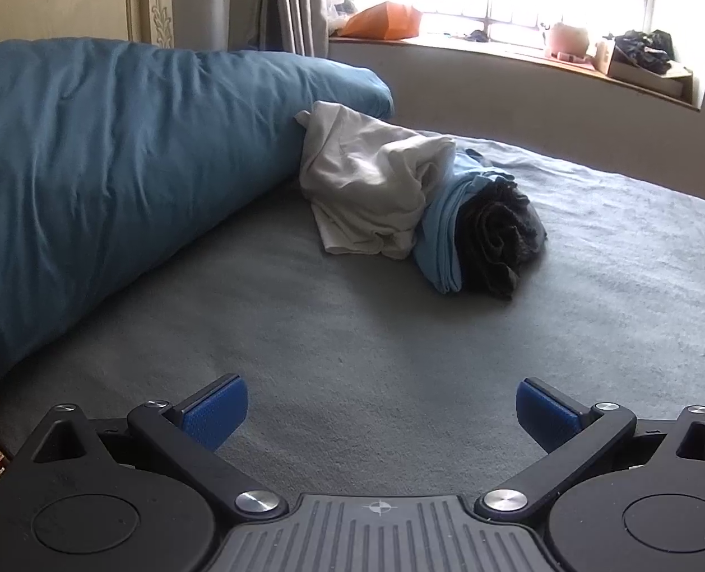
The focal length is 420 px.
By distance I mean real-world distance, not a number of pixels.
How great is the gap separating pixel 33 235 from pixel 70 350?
0.410 feet

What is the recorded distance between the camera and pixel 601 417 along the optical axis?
0.088m

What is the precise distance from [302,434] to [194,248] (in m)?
0.300

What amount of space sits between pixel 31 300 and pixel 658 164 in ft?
5.788

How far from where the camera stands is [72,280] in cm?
34.2

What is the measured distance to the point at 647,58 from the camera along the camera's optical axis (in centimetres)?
117.0

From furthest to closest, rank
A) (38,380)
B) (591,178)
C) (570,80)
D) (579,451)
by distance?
(570,80) → (591,178) → (38,380) → (579,451)

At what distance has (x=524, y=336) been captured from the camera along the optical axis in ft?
1.267

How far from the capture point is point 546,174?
717mm

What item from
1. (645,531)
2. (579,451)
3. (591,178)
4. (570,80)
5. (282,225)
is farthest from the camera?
(570,80)

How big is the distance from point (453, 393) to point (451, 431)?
0.039 meters

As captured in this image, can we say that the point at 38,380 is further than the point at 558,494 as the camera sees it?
Yes

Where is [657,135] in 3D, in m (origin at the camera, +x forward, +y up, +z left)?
(1.164, 0.557, -1.108)

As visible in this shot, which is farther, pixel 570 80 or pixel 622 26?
pixel 622 26

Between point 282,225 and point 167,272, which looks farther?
point 282,225

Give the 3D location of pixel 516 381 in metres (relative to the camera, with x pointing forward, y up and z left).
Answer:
(0.343, -0.085, -0.143)

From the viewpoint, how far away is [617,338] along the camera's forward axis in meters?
0.375

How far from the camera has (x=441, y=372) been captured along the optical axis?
0.355 metres

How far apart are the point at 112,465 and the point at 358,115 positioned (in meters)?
0.662

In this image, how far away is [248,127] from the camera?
0.516 m

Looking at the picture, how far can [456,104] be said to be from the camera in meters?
1.399

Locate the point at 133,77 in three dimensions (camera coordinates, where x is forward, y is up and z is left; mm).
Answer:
(466, 282, 305)

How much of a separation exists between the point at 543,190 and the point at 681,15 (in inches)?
60.42
